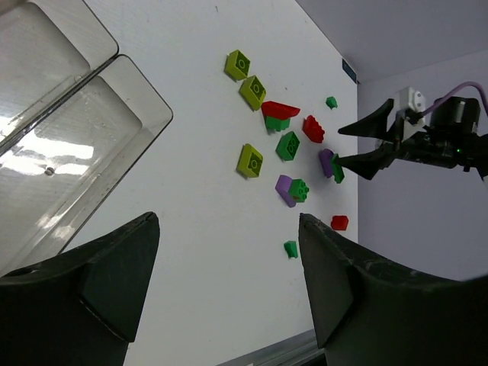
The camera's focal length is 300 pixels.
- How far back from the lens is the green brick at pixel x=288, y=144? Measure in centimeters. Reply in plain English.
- Measured from the camera, the green brick at pixel x=288, y=144 is 55.8 cm away.
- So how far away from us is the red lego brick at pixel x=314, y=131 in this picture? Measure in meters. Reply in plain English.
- In camera coordinates, the red lego brick at pixel x=314, y=131 has a depth of 0.644 m.
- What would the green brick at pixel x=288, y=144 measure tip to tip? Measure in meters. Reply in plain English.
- In real life, the green brick at pixel x=288, y=144 is about 0.057 m long.
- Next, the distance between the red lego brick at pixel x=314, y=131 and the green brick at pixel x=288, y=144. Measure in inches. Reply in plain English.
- The vector from the red lego brick at pixel x=314, y=131 to the green brick at pixel x=288, y=144 has a length of 4.6 in.
